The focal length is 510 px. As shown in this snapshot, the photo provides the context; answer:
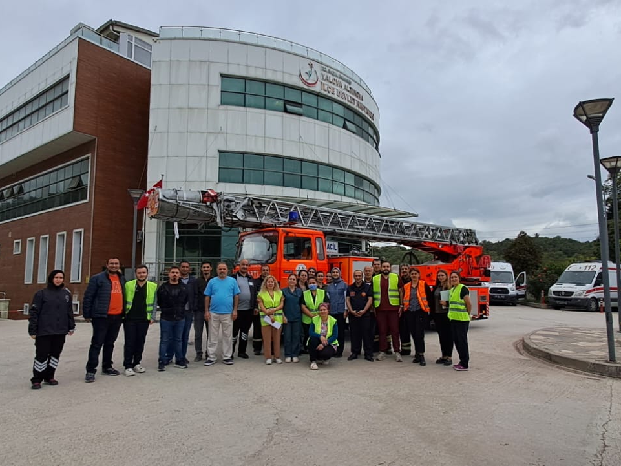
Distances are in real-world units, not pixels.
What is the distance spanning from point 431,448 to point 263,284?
528cm

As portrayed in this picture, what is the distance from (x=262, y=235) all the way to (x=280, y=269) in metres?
1.08

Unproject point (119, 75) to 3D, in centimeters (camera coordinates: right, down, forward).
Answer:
(-993, -826, 2716)

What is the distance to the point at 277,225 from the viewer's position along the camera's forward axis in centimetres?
1276

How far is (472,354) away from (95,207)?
20885 millimetres

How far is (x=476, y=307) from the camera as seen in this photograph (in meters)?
13.4

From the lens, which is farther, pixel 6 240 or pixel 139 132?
pixel 6 240

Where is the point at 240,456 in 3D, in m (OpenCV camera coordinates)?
(-0.60, 1.92, 4.40)

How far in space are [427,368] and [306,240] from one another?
14.5ft

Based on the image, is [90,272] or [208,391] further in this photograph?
[90,272]

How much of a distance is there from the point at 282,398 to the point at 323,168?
67.5 ft

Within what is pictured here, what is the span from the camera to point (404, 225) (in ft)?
54.2

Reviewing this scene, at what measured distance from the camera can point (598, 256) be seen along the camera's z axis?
39.2 m

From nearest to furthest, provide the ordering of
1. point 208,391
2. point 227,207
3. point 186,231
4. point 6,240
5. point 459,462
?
point 459,462 < point 208,391 < point 227,207 < point 186,231 < point 6,240

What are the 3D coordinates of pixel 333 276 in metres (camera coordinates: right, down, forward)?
(0.45, 0.84, 9.81)

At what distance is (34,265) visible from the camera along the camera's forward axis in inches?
1168

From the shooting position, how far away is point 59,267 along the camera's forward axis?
2783 centimetres

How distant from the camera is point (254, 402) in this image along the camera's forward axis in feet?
20.4

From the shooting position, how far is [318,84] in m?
26.8

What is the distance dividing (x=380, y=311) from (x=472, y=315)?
511cm

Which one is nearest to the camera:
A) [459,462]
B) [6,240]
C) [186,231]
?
[459,462]

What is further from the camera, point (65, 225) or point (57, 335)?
point (65, 225)

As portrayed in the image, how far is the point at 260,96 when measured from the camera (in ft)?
83.1
